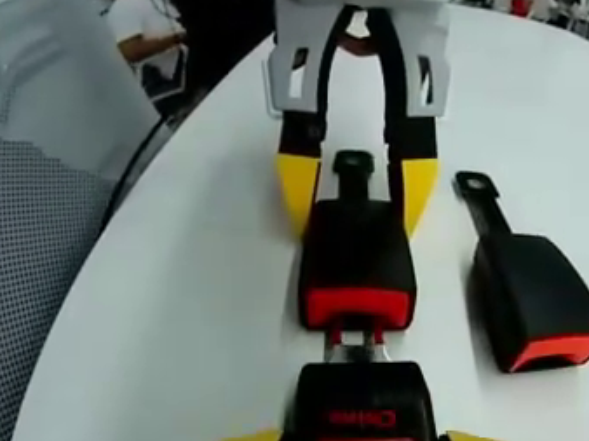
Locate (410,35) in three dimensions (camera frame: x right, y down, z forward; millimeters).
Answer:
(58, -101, 173)

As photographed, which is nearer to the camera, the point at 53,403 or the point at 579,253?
the point at 53,403

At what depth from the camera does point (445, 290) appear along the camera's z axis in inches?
6.98

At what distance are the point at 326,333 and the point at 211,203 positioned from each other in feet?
0.424

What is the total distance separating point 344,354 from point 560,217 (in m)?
0.192

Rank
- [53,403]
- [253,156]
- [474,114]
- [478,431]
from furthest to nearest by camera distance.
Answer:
[474,114]
[253,156]
[53,403]
[478,431]

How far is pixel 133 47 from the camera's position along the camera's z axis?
1427mm

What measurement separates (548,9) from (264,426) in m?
5.516

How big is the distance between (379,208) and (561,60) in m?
0.764

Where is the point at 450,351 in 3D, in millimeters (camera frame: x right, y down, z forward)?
(71, 60, 151)

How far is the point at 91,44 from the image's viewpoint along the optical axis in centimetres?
25.7

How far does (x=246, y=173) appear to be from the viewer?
271mm

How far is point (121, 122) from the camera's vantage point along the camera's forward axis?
0.977 feet

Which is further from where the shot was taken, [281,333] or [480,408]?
[281,333]

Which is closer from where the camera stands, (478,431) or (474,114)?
(478,431)

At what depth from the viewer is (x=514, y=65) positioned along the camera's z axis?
50.8cm

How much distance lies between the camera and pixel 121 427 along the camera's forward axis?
0.133m

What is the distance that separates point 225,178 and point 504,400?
0.226m

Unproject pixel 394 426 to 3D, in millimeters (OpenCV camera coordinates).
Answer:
(30, 65, 100)

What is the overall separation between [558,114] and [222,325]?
1.451 ft

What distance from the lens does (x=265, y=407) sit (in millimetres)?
140

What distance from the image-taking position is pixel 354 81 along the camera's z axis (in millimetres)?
413

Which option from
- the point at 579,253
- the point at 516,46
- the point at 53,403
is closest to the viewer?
the point at 53,403
